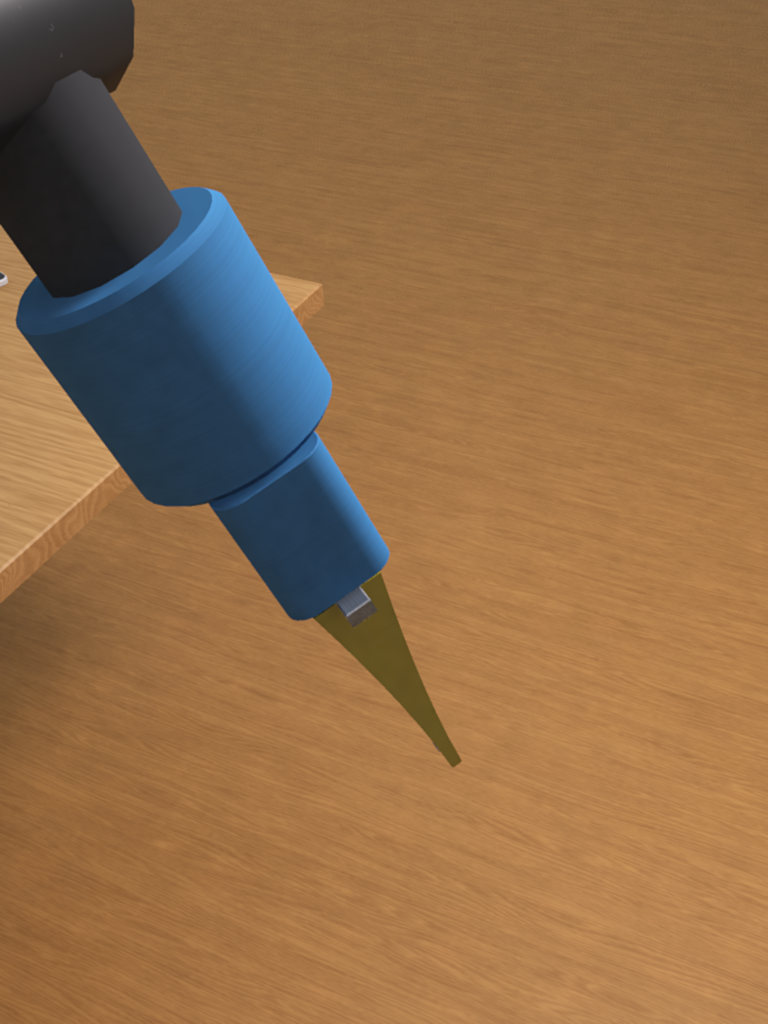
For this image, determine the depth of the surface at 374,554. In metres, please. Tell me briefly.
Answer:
Maybe 0.40 meters.
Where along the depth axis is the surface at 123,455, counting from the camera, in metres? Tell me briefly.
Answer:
Its depth is about 0.37 meters.
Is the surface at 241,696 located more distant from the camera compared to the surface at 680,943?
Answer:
yes
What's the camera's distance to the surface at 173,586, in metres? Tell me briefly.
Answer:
2.03 meters.
